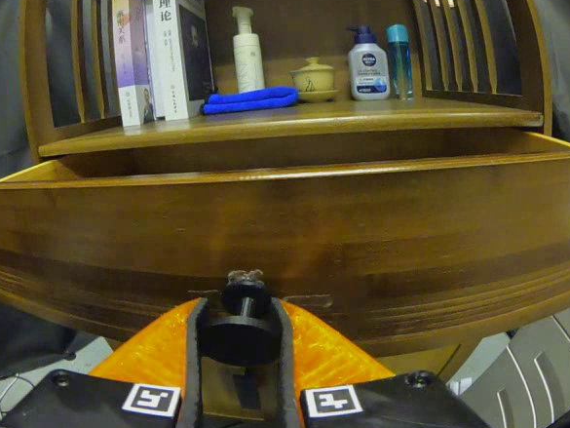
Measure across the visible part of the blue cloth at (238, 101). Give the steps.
Actual size ≈ 13.5 cm
Opposite edges: (203, 105), (296, 95)
Size in pixels = √((296 − 203)² + (105 − 95)²) = 94 px
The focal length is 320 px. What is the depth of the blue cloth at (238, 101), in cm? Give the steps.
Distance from the camera = focal length × actual size / size in pixels = 320 × 13.5 / 94 = 46.0 cm
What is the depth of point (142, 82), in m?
0.431
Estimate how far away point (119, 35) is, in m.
0.393
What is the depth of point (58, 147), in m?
0.313
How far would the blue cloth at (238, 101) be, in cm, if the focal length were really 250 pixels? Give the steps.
Distance from the camera = focal length × actual size / size in pixels = 250 × 13.5 / 94 = 35.9 cm
